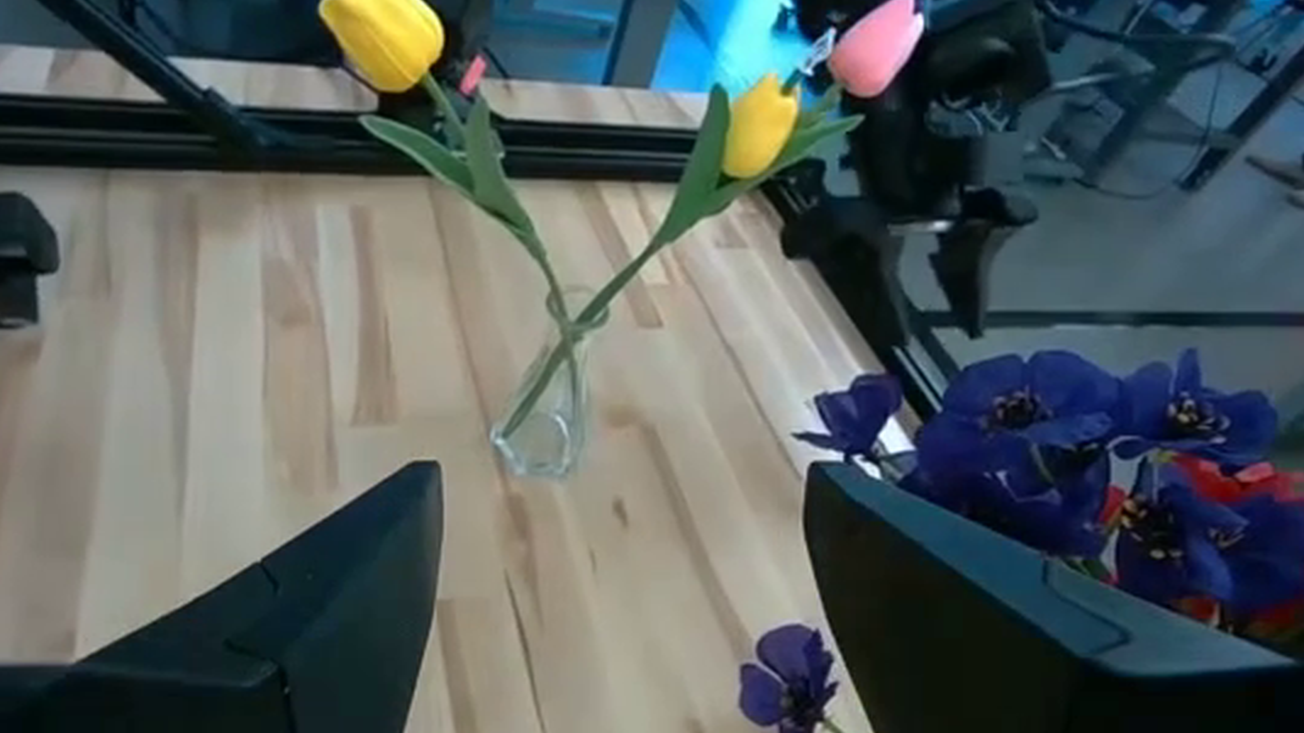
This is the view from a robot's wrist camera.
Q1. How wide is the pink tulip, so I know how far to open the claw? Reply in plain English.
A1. The real-world width of the pink tulip is close to 2.9 centimetres.

